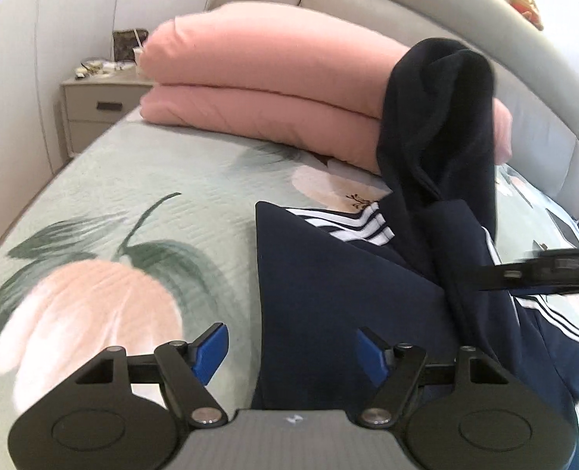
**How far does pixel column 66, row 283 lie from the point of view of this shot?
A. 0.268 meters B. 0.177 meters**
B.

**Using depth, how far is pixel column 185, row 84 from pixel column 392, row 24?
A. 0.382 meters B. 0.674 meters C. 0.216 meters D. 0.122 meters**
B.

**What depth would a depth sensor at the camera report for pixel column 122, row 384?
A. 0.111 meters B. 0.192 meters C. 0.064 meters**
C.

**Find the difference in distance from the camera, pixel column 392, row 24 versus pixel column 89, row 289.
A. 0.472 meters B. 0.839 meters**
A.

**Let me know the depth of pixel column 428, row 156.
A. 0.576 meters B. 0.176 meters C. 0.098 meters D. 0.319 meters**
D.

